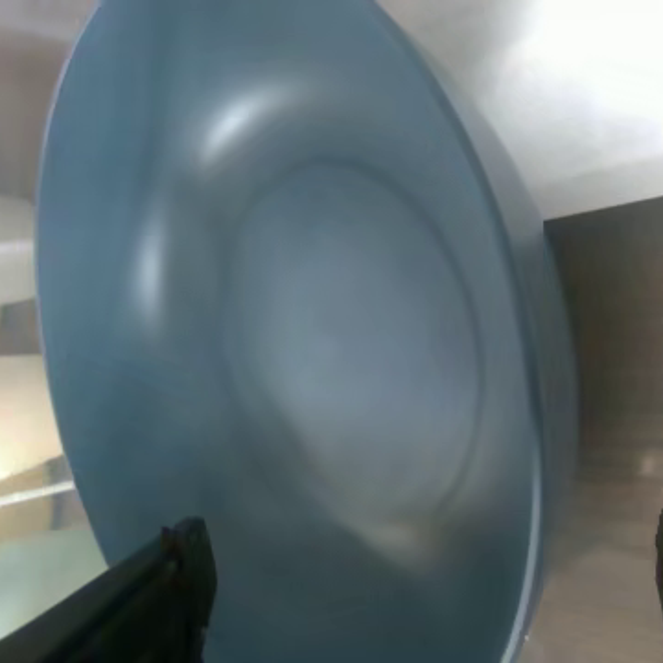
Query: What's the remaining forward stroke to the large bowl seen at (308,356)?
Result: 0.102 meters
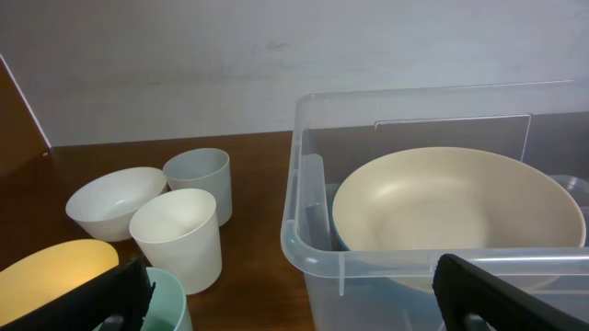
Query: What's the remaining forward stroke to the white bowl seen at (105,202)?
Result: 0.273 meters
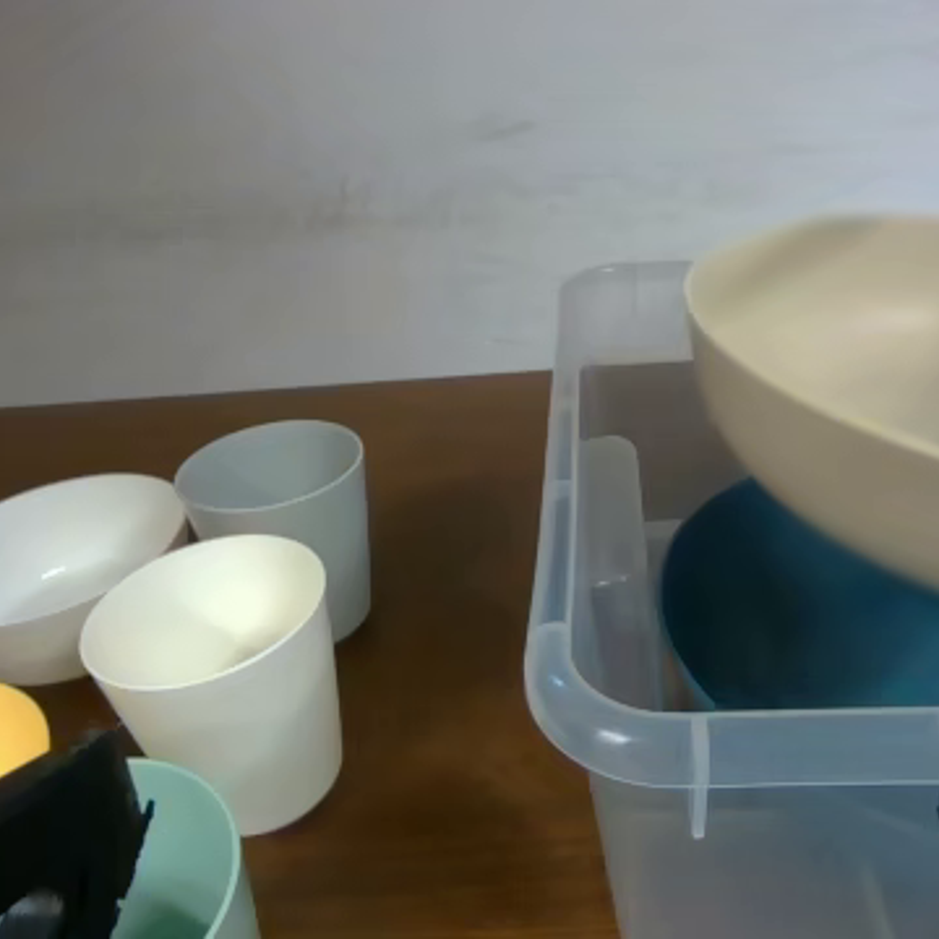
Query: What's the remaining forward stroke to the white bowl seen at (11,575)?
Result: 0.271 meters
